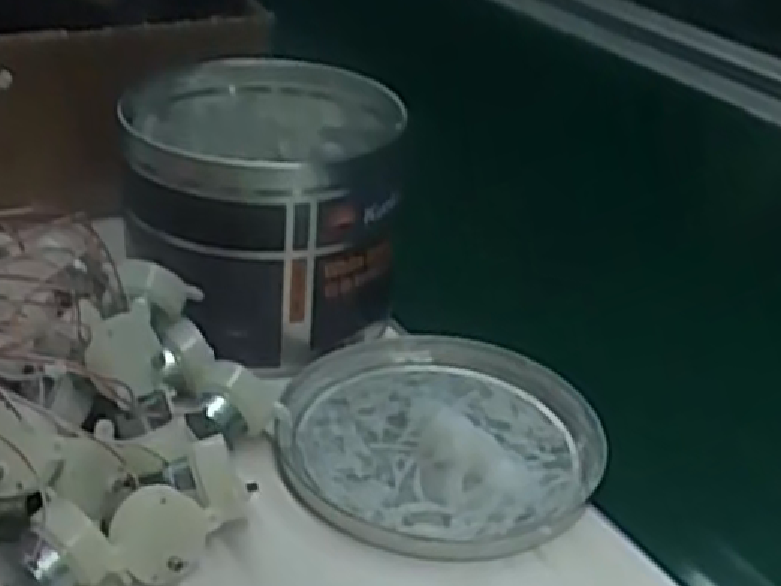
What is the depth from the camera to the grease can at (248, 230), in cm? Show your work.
Edge pixels: (262, 58), (262, 369)
Actual span across the view ~ 14.7 cm
Span in the image = 369 - 58 = 311 px
Focal length ~ 1060 px
Depth = focal length * actual span / span in the image = 1060 * 14.7 / 311 = 50.1 cm
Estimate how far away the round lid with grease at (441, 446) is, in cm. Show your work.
Edge pixels: (274, 446), (607, 446)
Actual span across the view ~ 13.9 cm
Span in the image = 607 - 274 = 333 px
Depth = focal length * actual span / span in the image = 1060 * 13.9 / 333 = 44.2 cm
